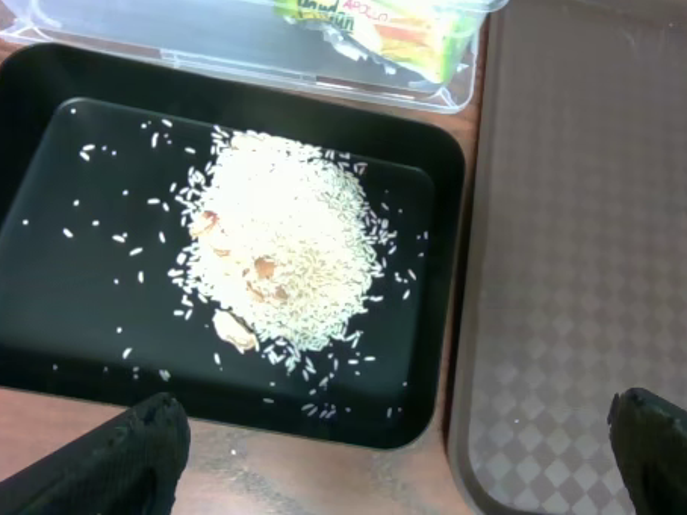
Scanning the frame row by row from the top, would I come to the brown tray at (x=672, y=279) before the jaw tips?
Yes.

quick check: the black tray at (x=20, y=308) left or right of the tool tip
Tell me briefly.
Hmm, left.

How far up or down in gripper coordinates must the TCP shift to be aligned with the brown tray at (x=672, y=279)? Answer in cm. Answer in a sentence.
The gripper should go 9.8 cm down.

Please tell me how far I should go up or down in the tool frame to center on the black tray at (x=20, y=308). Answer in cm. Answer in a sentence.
It's 7.9 cm down.

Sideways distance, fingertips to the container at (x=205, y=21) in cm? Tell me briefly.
About 12.0 cm to the left.

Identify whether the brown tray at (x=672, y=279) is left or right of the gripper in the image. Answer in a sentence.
I'd say right.

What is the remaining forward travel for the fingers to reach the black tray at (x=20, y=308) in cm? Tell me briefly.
Roughly 15.6 cm.

